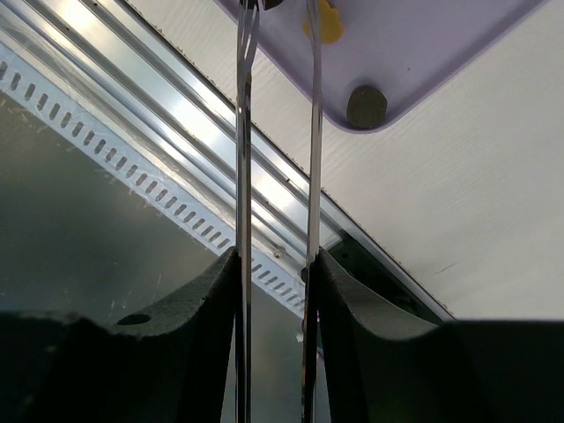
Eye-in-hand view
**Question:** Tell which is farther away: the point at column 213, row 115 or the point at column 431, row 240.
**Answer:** The point at column 431, row 240.

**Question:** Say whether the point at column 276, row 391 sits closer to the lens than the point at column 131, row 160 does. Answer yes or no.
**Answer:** No.

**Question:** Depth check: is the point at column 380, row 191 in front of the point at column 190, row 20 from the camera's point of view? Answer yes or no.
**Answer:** No.

